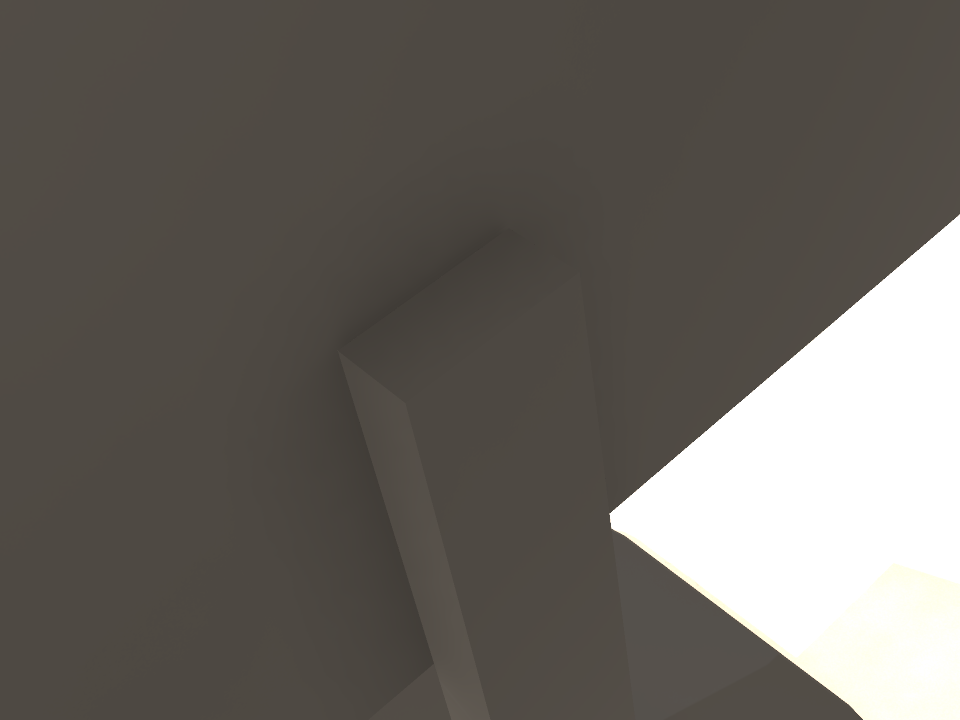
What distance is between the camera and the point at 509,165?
0.346 meters

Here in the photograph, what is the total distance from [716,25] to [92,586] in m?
0.211

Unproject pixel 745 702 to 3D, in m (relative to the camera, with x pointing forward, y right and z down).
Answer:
(0.555, 0.103, 0.133)

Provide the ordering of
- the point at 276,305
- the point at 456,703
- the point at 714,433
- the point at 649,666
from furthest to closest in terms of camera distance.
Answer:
the point at 714,433, the point at 649,666, the point at 456,703, the point at 276,305

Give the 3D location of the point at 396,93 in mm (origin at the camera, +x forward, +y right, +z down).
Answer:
(309, -18, -58)

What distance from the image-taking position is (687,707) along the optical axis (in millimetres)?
557

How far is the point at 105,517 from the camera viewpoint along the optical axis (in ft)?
1.022

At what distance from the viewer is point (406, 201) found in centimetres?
32.8

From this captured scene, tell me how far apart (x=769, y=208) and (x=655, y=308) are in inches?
2.03

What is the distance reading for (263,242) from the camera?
304 mm

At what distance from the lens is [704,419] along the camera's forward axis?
0.479 m

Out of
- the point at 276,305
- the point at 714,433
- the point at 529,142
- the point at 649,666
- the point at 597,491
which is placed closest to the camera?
the point at 276,305

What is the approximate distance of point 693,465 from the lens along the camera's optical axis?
2.137 ft

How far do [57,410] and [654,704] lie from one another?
0.337 m

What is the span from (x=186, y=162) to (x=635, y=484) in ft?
0.759

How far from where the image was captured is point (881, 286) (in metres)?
0.712

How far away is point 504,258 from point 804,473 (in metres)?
0.332

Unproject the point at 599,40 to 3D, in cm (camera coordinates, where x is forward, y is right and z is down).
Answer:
(34.7, 2.9, -7.7)

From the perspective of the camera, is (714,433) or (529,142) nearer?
(529,142)

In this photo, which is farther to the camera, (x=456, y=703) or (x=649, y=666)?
(x=649, y=666)

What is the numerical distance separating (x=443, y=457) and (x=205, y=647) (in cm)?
7.9

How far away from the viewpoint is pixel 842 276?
49.7cm

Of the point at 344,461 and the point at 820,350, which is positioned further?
the point at 820,350
